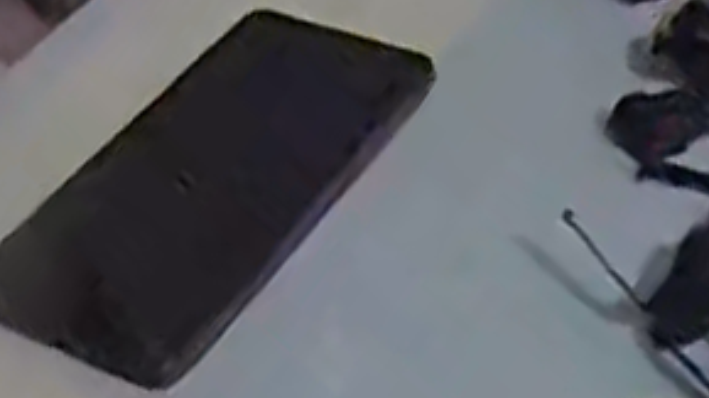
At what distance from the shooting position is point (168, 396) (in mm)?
421

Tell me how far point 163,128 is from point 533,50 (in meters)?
0.132

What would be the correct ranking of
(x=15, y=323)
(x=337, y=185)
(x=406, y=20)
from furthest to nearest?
(x=406, y=20) → (x=337, y=185) → (x=15, y=323)

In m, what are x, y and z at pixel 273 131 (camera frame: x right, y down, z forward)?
(-0.027, -0.023, 0.506)

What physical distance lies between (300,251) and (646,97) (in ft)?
0.427

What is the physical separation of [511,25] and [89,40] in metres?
0.151

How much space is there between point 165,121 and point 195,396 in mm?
115

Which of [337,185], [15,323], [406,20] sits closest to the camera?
[15,323]

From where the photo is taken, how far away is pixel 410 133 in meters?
0.506

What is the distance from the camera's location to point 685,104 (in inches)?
19.91

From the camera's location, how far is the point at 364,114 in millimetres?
521

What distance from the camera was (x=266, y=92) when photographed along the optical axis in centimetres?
51.9

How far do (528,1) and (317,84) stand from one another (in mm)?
86

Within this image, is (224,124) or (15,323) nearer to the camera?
(15,323)

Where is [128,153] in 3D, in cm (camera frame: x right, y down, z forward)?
(-7.3, -1.5, 48.7)

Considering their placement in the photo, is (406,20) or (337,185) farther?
(406,20)

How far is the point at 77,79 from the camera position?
530 millimetres

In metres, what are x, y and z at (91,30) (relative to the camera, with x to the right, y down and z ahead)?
(-0.096, -0.061, 0.547)

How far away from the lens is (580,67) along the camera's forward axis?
0.526m

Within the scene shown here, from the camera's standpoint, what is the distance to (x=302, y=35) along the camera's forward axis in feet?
1.768

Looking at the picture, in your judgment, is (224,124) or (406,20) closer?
(224,124)

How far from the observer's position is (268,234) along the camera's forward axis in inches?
18.76

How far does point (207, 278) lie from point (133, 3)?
0.142 meters
